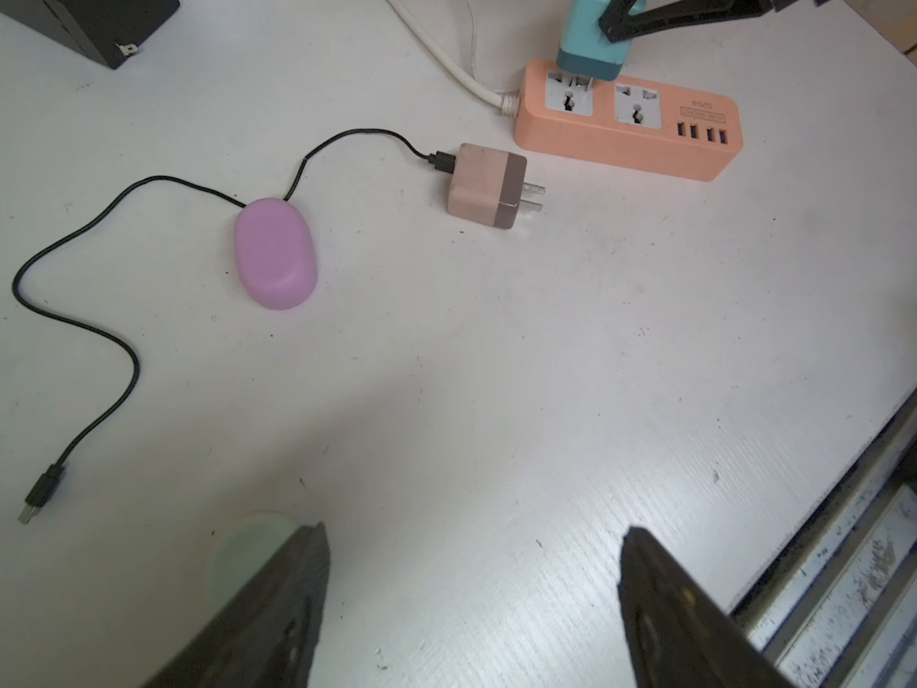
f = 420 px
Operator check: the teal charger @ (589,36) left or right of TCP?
right
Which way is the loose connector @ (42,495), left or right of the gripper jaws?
left
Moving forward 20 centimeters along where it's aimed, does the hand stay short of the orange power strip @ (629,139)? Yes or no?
yes
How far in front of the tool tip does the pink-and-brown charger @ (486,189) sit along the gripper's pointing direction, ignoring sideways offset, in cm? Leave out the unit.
20.2
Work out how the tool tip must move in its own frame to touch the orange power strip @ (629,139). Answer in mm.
107 right, 57 up and 241 forward
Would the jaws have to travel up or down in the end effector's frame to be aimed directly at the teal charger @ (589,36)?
up
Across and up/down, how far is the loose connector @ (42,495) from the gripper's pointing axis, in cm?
20.3 left and 7.4 down
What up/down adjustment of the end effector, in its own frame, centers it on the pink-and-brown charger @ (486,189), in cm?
3.4 up
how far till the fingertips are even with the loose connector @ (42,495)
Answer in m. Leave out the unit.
0.077
